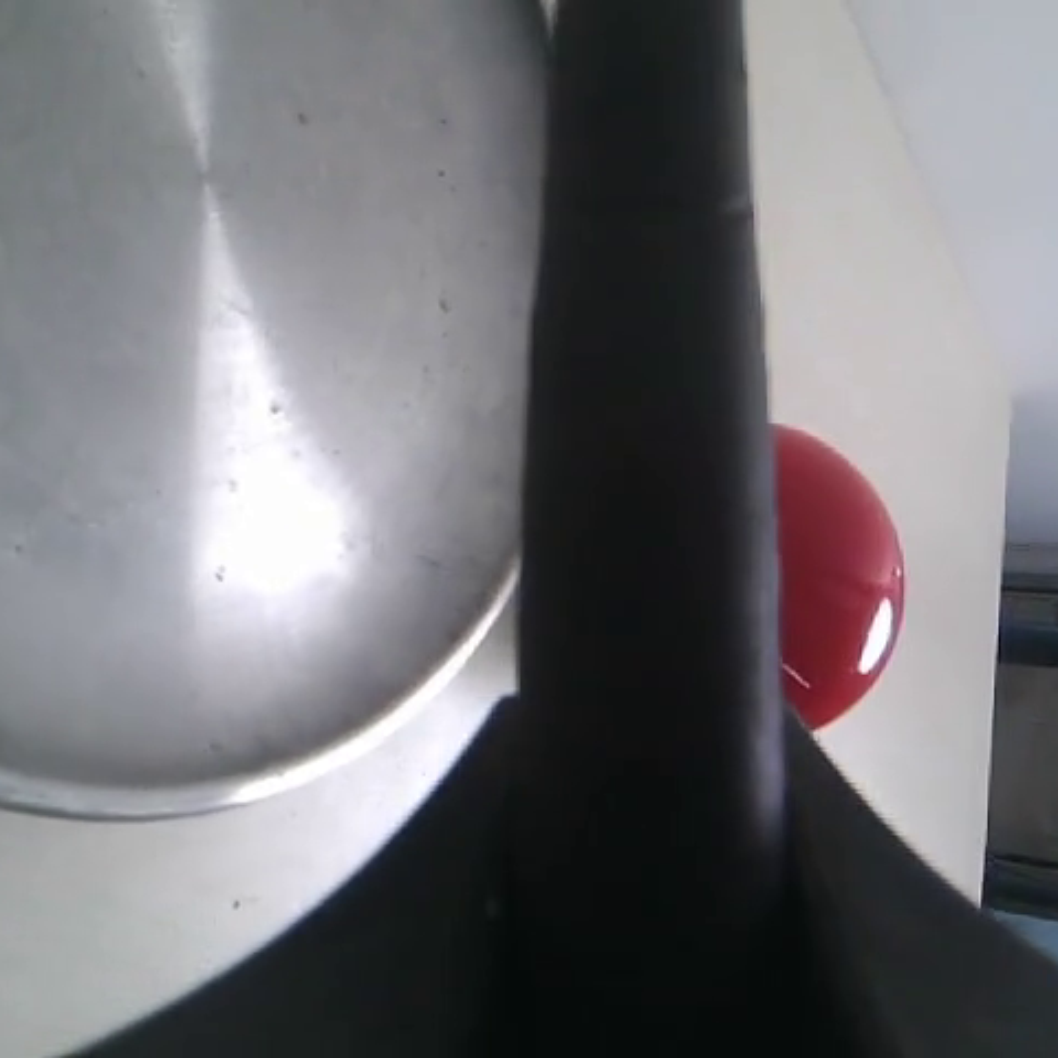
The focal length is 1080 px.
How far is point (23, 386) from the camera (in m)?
0.159
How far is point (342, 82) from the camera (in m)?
0.214
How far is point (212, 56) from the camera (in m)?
0.190
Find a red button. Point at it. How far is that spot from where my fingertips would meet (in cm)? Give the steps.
Where the fingertips would meet: at (652, 769), depth ≈ 12.0 cm
Red button: at (840, 549), depth ≈ 28.2 cm
Ahead = object depth - fingertip depth = 28.2 - 12.0 = 16.2 cm
Right of the fingertips ≈ 5.1 cm
Down from the fingertips ≈ -1.4 cm
Total distance = √(ahead² + right² + down²) = √(16.2² + 5.1² + (-1.4)²) = 17.0 cm
